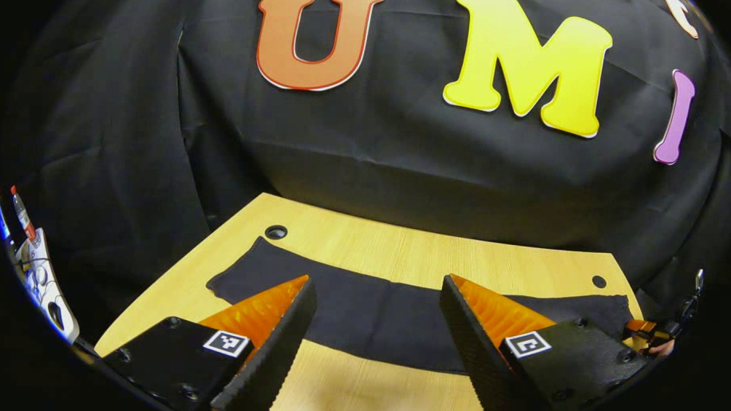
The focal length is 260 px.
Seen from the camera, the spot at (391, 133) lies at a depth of 0.50 m.
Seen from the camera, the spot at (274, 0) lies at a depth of 0.39 m.
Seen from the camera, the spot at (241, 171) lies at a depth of 0.71 m.
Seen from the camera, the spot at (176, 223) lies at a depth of 0.68 m.
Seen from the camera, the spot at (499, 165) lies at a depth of 0.46 m.
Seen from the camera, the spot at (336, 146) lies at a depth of 0.56 m.
